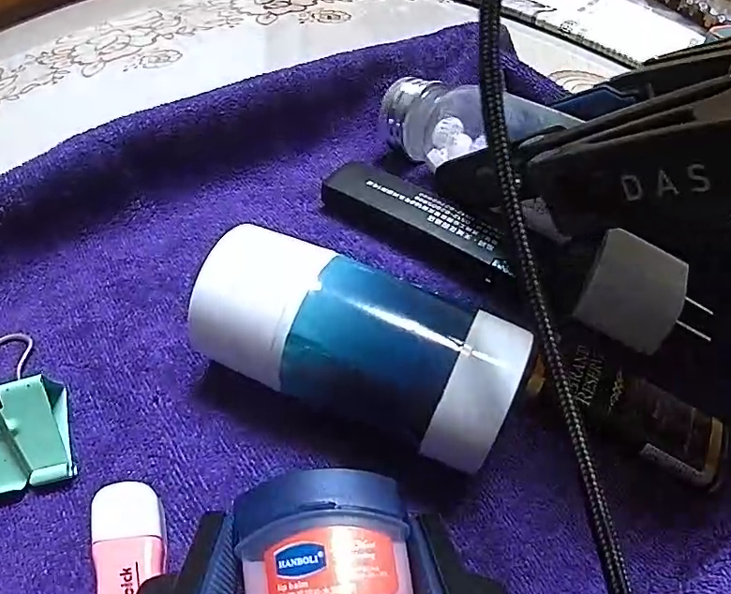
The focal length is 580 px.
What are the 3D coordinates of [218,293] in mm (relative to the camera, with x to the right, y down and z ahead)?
(-33, -1, 127)

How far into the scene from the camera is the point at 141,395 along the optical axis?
0.142 meters

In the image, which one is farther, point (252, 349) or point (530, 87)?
point (530, 87)

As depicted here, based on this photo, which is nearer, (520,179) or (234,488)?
(234,488)

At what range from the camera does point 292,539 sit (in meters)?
0.102

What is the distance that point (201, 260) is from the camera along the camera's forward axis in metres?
0.177

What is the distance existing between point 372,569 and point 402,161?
0.507 feet

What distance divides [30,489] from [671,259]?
0.191m

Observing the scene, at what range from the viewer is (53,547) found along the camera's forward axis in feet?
0.368

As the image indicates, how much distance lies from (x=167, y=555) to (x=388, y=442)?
2.36 inches

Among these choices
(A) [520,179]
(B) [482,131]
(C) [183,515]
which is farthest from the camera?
(B) [482,131]

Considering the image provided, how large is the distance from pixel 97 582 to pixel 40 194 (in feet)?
0.402

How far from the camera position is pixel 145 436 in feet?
0.441

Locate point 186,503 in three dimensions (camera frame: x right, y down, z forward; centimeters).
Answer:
(-4.2, 4.8, 12.4)

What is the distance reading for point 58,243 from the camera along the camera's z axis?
17.1 centimetres

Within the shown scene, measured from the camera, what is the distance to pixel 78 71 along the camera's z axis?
28.5 centimetres

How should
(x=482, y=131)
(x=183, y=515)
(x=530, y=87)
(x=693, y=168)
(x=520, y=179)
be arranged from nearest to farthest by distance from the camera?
(x=693, y=168) → (x=183, y=515) → (x=520, y=179) → (x=482, y=131) → (x=530, y=87)

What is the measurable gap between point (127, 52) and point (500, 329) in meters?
0.288

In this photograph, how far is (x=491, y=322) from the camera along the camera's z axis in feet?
0.402

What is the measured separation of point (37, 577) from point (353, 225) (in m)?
0.142

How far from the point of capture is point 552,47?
34.2 centimetres

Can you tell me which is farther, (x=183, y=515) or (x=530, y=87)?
(x=530, y=87)

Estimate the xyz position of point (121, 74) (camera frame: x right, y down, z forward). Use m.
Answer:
(-0.129, -0.127, 0.281)
